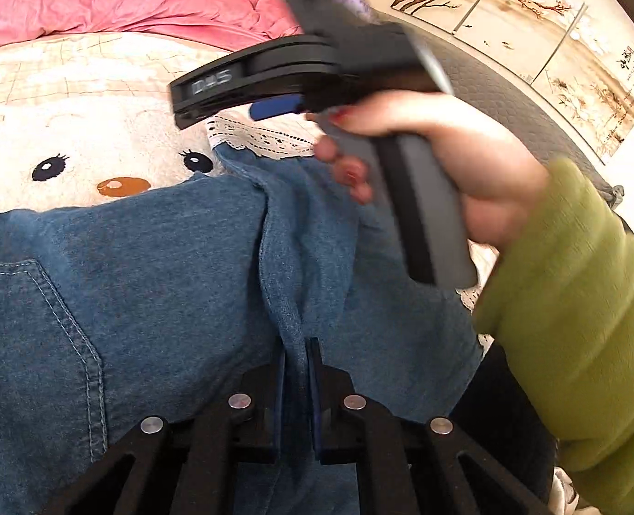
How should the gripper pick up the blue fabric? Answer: Pinch a raised fold, then lift gently.
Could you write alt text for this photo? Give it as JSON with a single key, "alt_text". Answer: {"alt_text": "Black gripper jaws pinch a fold of blue denim on a bed while a hand in a green sleeve holds a dark handheld device above it."}
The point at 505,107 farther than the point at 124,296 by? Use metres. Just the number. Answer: 0.964
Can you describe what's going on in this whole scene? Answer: A blue denim garment is spread over bedding that has a cartoon face with black eyes and an orange nose. Black gripper jaws are closing around a fold of the denim, while a hand in a fuzzy green sleeve holds another dark device with a pistol-style grip. Pink fabric lies at the top left, and a panel with a tree-like picture is at the top right.
